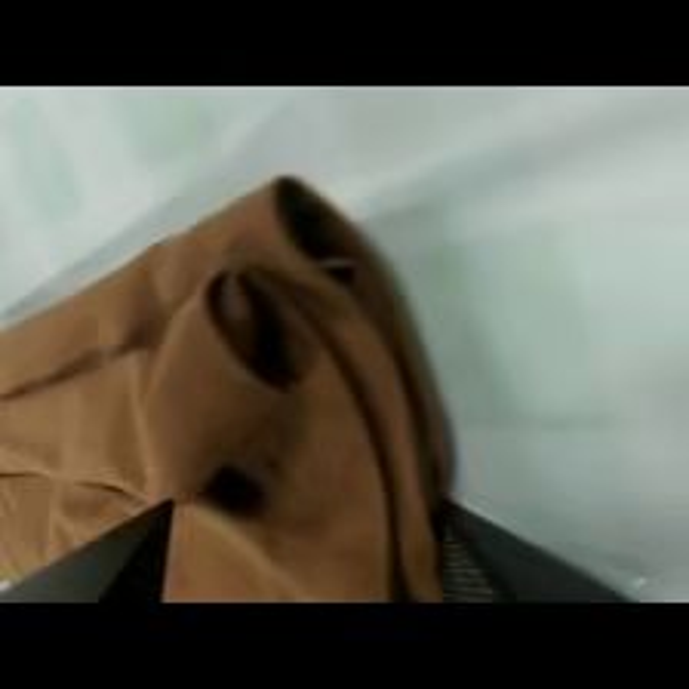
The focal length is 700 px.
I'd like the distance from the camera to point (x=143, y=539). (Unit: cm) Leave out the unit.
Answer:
16.7
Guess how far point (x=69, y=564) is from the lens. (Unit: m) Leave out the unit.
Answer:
0.149
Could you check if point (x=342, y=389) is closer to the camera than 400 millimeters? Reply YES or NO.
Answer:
YES
